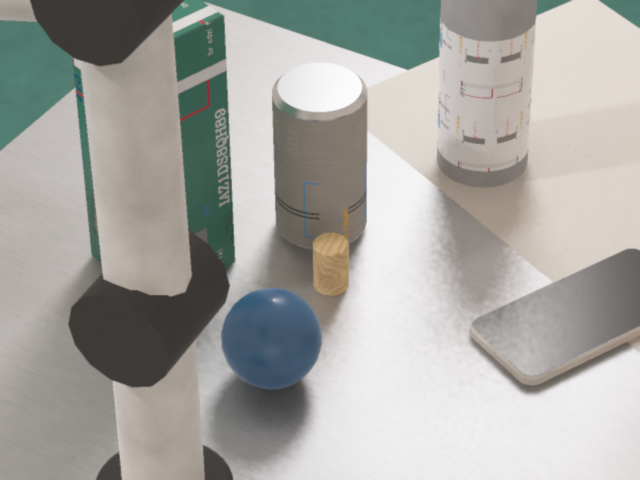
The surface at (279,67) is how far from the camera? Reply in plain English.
About 5.9 ft.

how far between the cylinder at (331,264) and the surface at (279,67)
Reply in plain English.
Roughly 0.9 ft in a straight line.

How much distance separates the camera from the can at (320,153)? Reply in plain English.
5.1 ft, roughly.

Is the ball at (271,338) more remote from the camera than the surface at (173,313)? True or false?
True

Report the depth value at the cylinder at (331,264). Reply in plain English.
I'd estimate 5.1 ft.

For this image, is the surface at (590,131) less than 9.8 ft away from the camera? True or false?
True

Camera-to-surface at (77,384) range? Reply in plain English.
About 5.0 ft.

